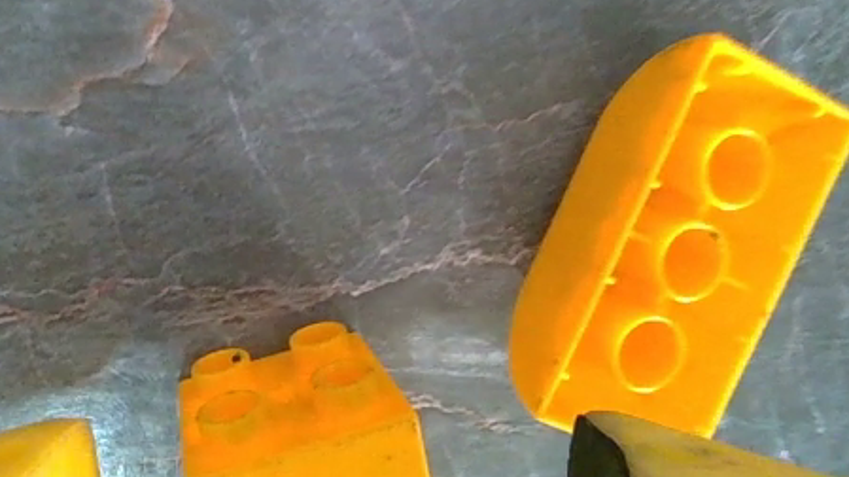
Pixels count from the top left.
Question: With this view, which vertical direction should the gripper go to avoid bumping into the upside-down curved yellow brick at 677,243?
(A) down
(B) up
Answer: (A) down

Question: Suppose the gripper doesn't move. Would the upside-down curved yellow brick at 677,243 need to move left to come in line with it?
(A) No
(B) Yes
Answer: (B) Yes

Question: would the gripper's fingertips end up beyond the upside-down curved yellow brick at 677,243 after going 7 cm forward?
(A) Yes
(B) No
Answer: (A) Yes

